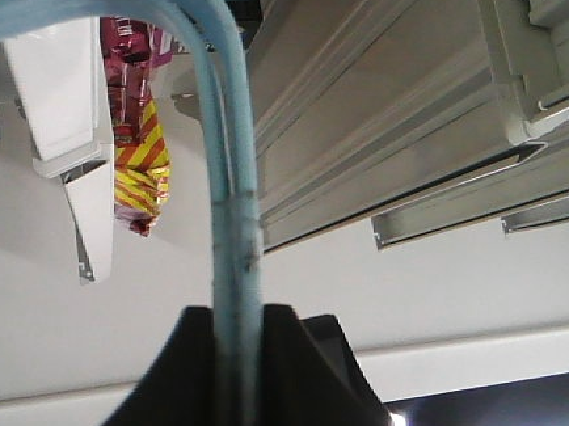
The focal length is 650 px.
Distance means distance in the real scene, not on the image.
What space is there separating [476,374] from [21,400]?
1.003 meters

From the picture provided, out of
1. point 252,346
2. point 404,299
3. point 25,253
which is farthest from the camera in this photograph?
point 404,299

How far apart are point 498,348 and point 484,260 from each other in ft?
0.708

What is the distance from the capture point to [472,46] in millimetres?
476

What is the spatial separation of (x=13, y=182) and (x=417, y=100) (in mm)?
984

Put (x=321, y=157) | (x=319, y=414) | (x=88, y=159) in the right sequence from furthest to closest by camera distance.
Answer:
(x=321, y=157) > (x=88, y=159) > (x=319, y=414)

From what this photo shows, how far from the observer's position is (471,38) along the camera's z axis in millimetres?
486

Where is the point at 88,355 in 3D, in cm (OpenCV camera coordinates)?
(-39.4, 28.8, 129.3)

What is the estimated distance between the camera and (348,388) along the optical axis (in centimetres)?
9.1

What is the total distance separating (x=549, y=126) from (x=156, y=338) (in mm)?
1055

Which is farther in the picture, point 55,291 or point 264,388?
point 55,291

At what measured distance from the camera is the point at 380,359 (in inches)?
58.28

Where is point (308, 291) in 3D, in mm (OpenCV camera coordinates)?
(52, 171, 1417)

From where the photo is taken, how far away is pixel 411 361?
1504 mm

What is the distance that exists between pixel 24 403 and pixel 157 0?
4.249ft

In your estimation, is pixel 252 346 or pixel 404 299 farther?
pixel 404 299

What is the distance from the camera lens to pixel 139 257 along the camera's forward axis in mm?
1341

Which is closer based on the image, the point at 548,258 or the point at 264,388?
the point at 264,388

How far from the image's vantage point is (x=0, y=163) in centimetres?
128.2

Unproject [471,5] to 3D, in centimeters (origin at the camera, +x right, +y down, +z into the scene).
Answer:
(13.8, -15.4, 48.6)

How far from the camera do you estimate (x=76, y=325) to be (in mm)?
1292

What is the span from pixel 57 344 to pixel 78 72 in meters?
1.138

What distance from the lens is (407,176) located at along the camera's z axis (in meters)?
0.623
